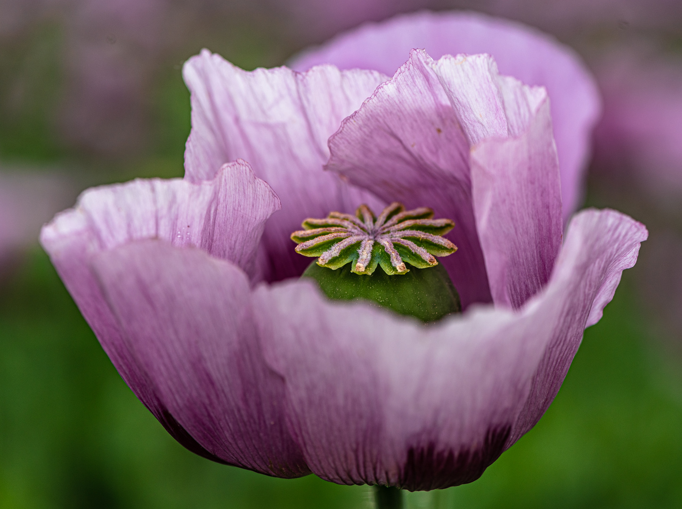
Tell me which of the flower center at x=386, y=252 and the out-of-focus purple petal at x=434, y=368 sits nearer to the lens. That's the out-of-focus purple petal.
How long is the flower center at x=386, y=252 from one end to the other? 0.9 inches end to end.
